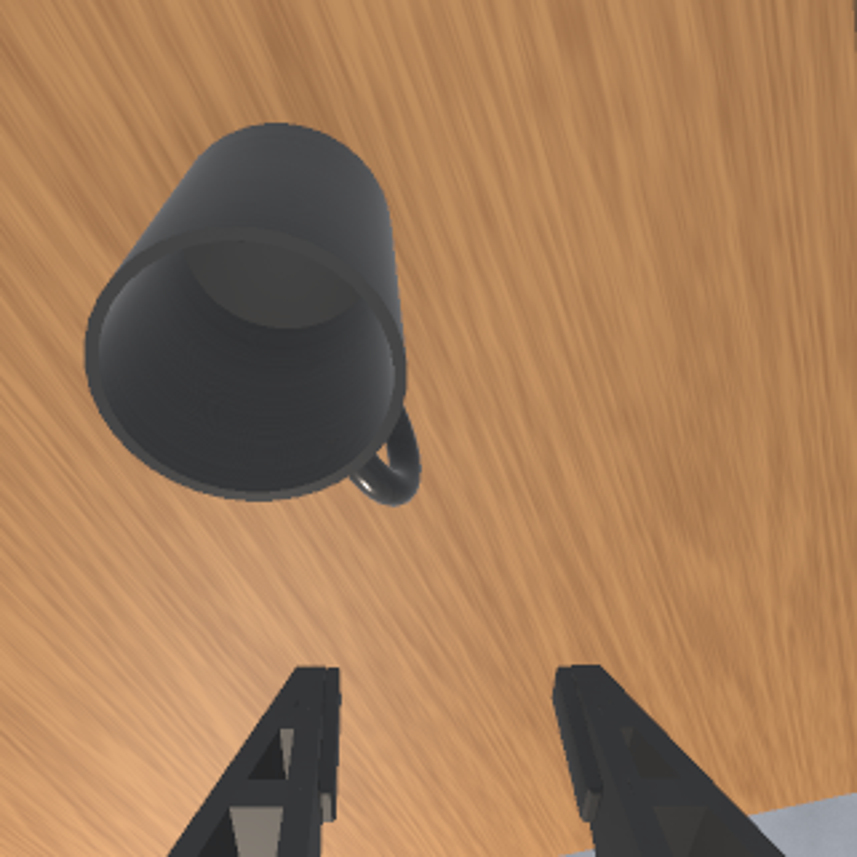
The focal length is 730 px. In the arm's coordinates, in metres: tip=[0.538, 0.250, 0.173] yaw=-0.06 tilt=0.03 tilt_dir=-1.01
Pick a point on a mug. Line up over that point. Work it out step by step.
Mug: at (262, 327)
Spot straight below the gripper: (399, 276)
Offset right in the picture ~ -0.046 m
Offset up in the picture ~ -0.016 m
Picture right, in the arm's axes = (cos(yaw), sin(yaw)) = (cos(-0.06), sin(-0.06)) = (0.998, -0.060)
Picture up, in the arm's axes = (-sin(yaw), cos(yaw)) = (0.060, 0.998)
Move = offset right * picture right + offset up * picture up = -0.046 * (0.998, -0.060) + (-0.016) * (0.060, 0.998) = (-0.047, -0.013) m
Target = tip + move = (0.538, 0.250) + (-0.047, -0.013) = (0.491, 0.237) m
Distance to move = sqrt((-0.047)**2 + (-0.013)**2) = 0.049 m
Lined up to begin with (within 0.02 m)? 0.049 >= 0.02, so no
